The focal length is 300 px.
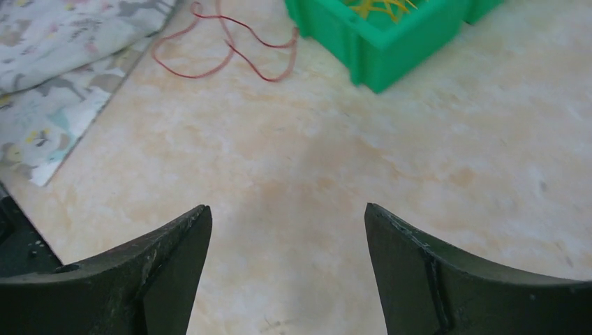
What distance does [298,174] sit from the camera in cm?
27.9

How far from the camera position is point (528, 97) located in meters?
0.27

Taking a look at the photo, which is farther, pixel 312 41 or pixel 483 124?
pixel 312 41

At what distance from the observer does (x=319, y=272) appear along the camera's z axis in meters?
0.24

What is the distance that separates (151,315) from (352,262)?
0.587ft

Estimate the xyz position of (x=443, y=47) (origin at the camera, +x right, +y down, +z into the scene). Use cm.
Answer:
(14.9, -12.4, 30.2)

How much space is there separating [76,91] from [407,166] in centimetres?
40.4

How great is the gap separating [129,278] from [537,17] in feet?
1.31

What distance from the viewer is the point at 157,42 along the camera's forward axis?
0.39 metres

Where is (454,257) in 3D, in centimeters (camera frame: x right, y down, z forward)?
(4.4, 2.5, 8.4)

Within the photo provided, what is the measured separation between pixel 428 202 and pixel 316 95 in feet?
0.49

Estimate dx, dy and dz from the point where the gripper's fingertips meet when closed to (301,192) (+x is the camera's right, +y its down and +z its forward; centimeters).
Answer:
(0.8, 0.0, 12.2)

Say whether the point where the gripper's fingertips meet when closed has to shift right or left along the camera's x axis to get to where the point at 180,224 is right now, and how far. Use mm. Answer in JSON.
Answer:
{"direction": "left", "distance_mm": 39}

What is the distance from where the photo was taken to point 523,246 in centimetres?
22.1

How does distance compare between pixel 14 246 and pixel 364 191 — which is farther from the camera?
pixel 14 246

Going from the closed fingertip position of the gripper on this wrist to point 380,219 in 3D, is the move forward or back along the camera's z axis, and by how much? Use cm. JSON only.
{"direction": "back", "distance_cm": 2.1}

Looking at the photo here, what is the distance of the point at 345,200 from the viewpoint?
10.27 inches

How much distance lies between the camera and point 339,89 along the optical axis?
0.31 meters

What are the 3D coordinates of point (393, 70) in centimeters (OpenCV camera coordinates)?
(8.6, -8.8, 26.8)

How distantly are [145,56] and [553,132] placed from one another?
0.44 metres

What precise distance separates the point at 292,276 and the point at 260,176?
96mm

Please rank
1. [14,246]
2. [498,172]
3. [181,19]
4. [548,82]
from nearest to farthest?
[498,172], [548,82], [14,246], [181,19]

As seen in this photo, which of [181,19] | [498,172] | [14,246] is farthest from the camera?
[181,19]

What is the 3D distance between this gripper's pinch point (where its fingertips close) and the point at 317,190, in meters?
0.12

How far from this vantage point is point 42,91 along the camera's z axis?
0.39m

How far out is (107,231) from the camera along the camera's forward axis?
0.29 meters
